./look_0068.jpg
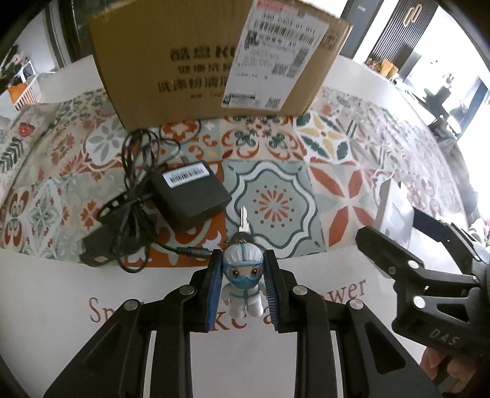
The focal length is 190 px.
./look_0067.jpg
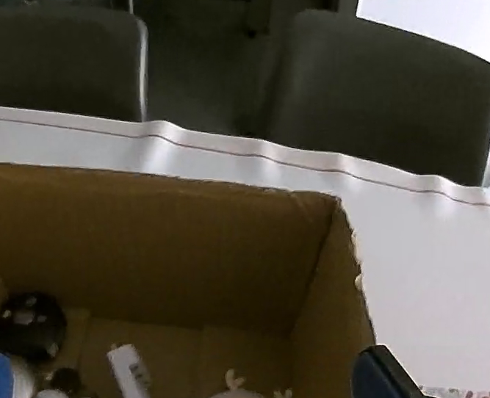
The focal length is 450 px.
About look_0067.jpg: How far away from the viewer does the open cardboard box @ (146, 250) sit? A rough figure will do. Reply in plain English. Seen from the camera, the open cardboard box @ (146, 250) lies at a depth of 28 cm.
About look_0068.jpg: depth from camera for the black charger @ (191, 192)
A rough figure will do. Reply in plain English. The black charger @ (191, 192) sits 13 cm from the camera.
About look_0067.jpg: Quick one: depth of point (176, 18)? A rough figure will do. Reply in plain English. Point (176, 18) appears at a camera distance of 240 cm.
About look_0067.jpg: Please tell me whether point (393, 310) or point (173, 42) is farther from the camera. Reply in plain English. Of point (393, 310) and point (173, 42), the one farther from the camera is point (173, 42).
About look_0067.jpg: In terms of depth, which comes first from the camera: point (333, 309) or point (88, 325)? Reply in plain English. When point (333, 309) and point (88, 325) are compared by distance to the camera, the closer is point (333, 309).
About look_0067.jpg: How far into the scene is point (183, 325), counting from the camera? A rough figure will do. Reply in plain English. In camera coordinates, point (183, 325) has a depth of 34 cm.
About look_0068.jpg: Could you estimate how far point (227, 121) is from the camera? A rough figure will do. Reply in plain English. The scene depth at point (227, 121) is 21 cm.
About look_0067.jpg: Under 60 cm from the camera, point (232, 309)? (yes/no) Yes.
